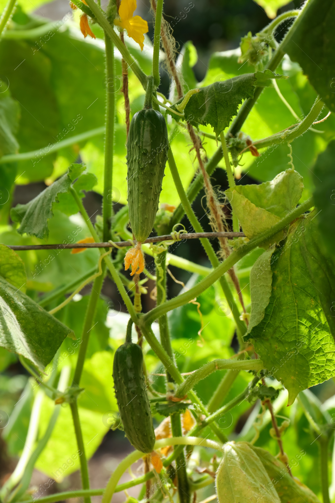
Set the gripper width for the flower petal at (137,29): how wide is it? Looks like 0.015 metres.
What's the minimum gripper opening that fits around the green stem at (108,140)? Maybe 0.006 metres.
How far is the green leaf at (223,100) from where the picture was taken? The depth is 0.430 metres.
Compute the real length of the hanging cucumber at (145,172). It's 0.137 metres long.
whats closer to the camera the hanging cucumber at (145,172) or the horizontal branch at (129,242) That would be the hanging cucumber.
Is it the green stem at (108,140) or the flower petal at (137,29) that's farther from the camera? Farther: the green stem
